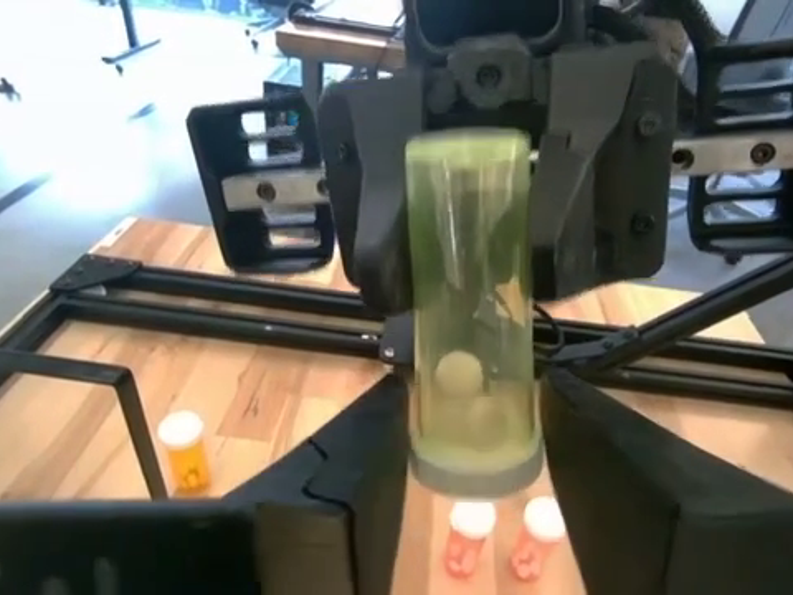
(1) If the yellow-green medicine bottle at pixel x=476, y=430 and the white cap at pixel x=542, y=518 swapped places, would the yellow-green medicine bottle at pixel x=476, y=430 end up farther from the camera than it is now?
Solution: Yes
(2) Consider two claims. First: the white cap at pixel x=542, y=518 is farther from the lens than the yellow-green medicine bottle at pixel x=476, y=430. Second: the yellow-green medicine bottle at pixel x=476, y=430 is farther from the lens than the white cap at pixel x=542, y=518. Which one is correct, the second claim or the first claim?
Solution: The first claim
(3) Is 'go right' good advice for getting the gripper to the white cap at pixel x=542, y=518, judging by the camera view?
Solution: Yes
